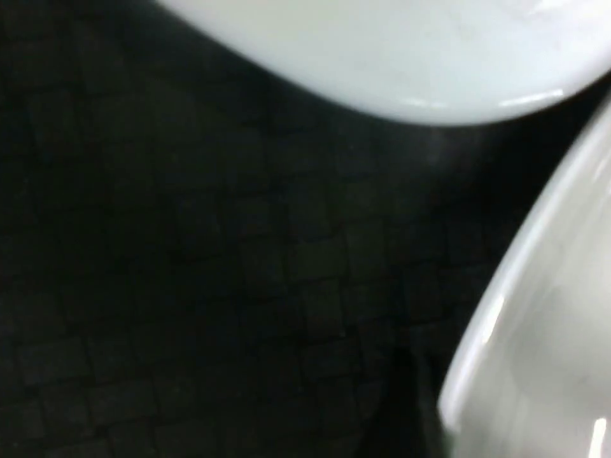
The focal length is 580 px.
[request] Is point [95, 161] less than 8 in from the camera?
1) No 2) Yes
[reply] 2
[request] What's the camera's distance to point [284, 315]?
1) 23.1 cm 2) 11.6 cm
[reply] 2
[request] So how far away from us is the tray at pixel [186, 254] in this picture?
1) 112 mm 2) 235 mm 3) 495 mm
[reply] 1
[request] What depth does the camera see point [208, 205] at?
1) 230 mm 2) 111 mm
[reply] 2
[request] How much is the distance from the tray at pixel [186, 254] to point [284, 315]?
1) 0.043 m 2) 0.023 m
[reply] 2
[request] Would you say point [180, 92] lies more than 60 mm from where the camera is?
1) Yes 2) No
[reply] 1
